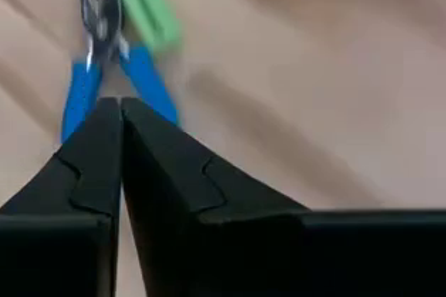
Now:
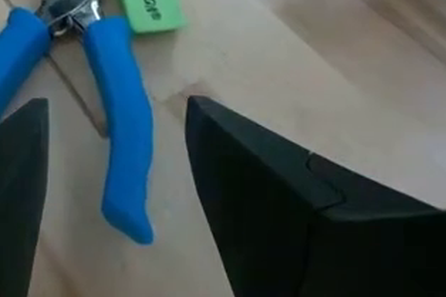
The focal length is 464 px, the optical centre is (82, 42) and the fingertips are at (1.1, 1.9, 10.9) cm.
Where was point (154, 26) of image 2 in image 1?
[161, 42]
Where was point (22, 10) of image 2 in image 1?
[79, 60]
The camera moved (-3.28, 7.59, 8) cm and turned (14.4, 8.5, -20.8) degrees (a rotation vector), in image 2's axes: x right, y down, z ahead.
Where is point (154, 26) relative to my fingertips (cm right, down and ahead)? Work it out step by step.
Same point in image 1: (161, 42)
Lens distortion: small
With the camera's turn undone = (161, 42) rotated by (-14.4, -8.5, 20.8) degrees = (68, 175)
Disparity in y = 175 - 26 = 149 px
Pixels from centre = 175 - 42 = 133 px
Depth = (focal length × move down - pixels from centre × move ahead) / disparity = (464 × 7.59 - 133 × 8) / 149 = (3521.76 - 1064) / 149 = 2457.76 / 149 = 16.5 cm
Right of the camera = (x - centre x) × depth / focal length = (154 - 82) × 16.5 / 464 = 2.6 cm
Down from the camera = (y - centre y) × depth / focal length = (26 - 42) × 16.5 / 464 = -0.6 cm
From the fingertips = (right, down, depth) - fingertips = (2.6, -0.6, 16.5) - (1.1, 1.9, 10.9) = (1.5, -2.5, 5.6) cm
Between the fingers? no
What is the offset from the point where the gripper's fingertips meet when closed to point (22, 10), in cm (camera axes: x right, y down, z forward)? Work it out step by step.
Same point in image 1: (79, 60)
Lens distortion: small
With the camera's turn undone = (79, 60) rotated by (-14.4, -8.5, 20.8) degrees = (-19, 164)
Disparity in y = 164 - 10 = 154 px
Pixels from centre = 164 - 42 = 122 px
Depth = (focal length × move down - pixels from centre × move ahead) / disparity = (464 × 7.59 - 122 × 8) / 154 = (3521.76 - 976) / 154 = 2545.76 / 154 = 16.5 cm
Right of the camera = (x - centre x) × depth / focal length = (22 - 82) × 16.5 / 464 = -2.1 cm
Down from the camera = (y - centre y) × depth / focal length = (10 - 42) × 16.5 / 464 = -1.1 cm
From the fingertips = (right, down, depth) - fingertips = (-2.1, -1.1, 16.5) - (1.1, 1.9, 10.9) = (-3.2, -3.0, 5.6) cm
Between the fingers? no
